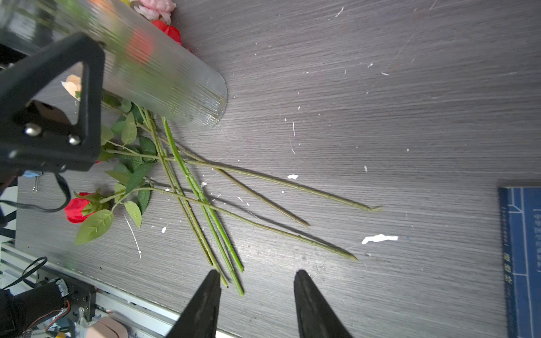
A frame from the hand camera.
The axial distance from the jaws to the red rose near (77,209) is 203 millimetres.
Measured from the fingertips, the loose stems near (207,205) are 184 millimetres away.
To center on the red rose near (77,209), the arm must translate left.
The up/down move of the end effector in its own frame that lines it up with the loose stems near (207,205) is 71 millimetres down.
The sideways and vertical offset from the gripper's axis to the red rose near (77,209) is 310 millimetres left and 113 millimetres down.
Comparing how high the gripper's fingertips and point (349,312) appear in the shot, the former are higher.
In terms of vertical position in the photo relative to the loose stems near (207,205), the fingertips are further down.
